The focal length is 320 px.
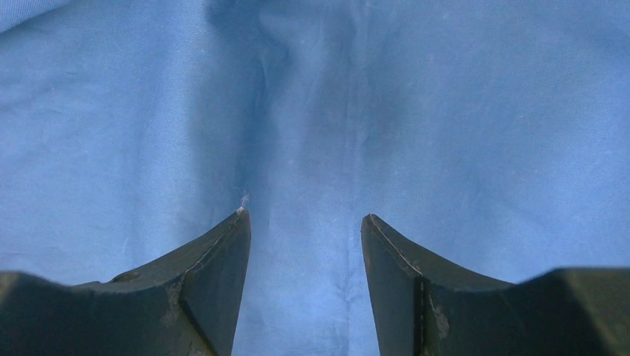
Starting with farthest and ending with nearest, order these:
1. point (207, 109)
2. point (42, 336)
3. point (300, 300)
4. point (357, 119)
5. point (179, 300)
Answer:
point (300, 300)
point (357, 119)
point (207, 109)
point (179, 300)
point (42, 336)

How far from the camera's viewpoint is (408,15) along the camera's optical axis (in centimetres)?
19.3

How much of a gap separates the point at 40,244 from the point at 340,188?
0.215 meters

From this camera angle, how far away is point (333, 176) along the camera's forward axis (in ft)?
0.754

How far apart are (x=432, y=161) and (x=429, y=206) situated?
0.108 feet

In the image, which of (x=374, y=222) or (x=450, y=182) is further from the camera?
(x=450, y=182)

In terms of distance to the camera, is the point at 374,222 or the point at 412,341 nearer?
the point at 412,341

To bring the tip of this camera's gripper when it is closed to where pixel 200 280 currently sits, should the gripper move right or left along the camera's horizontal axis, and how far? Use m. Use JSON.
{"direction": "left", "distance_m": 0.025}

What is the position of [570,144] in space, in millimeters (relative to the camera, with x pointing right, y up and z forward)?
(163, 23, 200)

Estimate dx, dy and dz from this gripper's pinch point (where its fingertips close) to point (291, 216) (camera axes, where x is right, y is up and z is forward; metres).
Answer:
(-0.011, -0.006, 0.080)

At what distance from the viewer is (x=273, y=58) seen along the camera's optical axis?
0.201 meters

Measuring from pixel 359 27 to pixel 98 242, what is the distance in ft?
0.750

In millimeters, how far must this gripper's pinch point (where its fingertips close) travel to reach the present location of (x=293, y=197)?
75

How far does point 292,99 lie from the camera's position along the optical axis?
21.5 cm

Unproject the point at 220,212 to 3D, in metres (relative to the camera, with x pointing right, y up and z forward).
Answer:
(-0.061, -0.021, 0.217)

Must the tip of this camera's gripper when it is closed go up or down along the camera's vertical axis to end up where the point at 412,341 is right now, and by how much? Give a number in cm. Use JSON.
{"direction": "down", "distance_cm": 2.0}

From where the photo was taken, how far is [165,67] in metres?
0.191

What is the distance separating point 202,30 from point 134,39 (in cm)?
4.5

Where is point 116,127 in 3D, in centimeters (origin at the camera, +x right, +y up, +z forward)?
(-12.5, 3.5, 20.4)

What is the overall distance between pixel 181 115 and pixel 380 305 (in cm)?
15.7

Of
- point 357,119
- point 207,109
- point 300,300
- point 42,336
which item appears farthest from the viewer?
point 300,300

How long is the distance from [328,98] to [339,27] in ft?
0.145

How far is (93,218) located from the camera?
21.8 cm

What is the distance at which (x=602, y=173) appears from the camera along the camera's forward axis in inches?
7.93

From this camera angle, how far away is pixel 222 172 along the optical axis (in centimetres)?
21.2

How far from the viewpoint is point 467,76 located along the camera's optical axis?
198 millimetres
